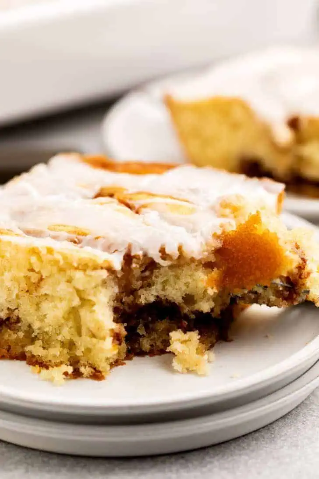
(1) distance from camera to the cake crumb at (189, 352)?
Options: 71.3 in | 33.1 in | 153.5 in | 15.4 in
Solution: 15.4 in
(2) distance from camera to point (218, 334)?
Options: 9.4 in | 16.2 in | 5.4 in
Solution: 16.2 in
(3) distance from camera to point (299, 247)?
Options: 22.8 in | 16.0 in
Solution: 16.0 in
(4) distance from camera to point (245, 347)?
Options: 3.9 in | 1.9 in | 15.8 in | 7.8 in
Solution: 15.8 in
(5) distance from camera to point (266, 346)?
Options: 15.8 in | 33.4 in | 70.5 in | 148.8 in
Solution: 15.8 in
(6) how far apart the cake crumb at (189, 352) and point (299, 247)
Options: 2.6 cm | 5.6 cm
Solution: 5.6 cm
